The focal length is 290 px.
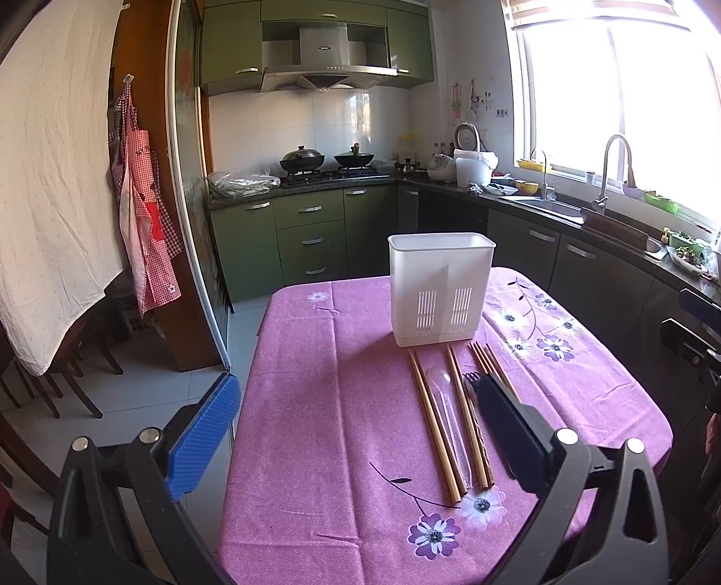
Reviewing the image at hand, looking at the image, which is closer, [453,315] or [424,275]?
[424,275]

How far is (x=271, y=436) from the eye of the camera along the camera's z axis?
0.947 feet

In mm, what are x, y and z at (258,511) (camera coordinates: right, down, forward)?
(-98, 212, 204)

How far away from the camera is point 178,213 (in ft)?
3.260

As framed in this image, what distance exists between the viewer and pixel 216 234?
1.620 metres

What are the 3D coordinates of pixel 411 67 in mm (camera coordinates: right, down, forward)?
(396, -1743, 1681)

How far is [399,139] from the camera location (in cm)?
231.6

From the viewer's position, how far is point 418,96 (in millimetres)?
2036

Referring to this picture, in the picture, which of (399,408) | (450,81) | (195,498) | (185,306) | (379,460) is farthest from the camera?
(450,81)

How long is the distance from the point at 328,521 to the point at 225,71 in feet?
7.053

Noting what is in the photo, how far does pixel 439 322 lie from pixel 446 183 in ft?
4.708

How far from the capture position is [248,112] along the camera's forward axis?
5.804 feet

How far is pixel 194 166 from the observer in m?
1.335

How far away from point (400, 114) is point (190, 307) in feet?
7.569

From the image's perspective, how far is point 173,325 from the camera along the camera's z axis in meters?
1.206

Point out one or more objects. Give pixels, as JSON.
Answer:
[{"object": "big glass window", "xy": [640, 99]}]

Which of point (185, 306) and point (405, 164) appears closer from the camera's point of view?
point (185, 306)

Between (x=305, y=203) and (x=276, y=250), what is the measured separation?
14.20 inches
